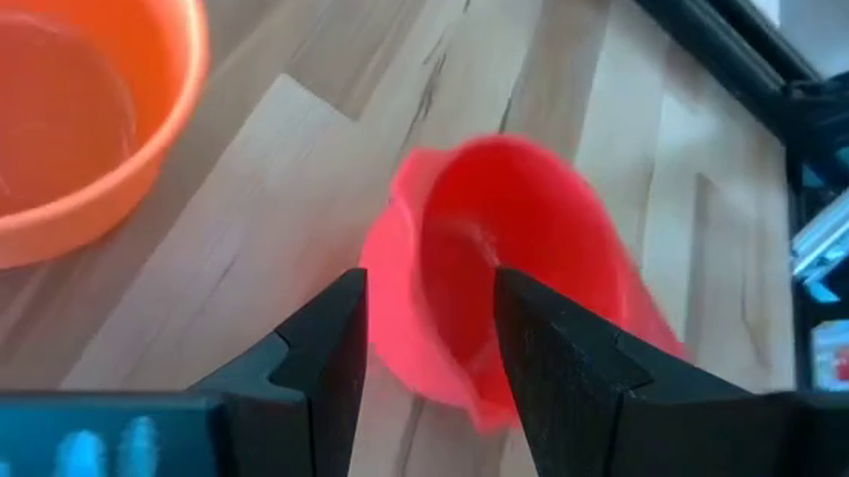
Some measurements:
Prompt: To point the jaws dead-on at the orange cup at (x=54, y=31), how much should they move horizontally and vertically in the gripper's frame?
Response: 10.4 centimetres to the left, 5.5 centimetres up

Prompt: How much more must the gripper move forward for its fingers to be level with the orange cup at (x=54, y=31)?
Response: 4.8 centimetres

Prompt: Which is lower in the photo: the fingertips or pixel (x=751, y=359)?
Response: pixel (x=751, y=359)

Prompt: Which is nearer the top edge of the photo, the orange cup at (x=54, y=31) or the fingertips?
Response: the orange cup at (x=54, y=31)

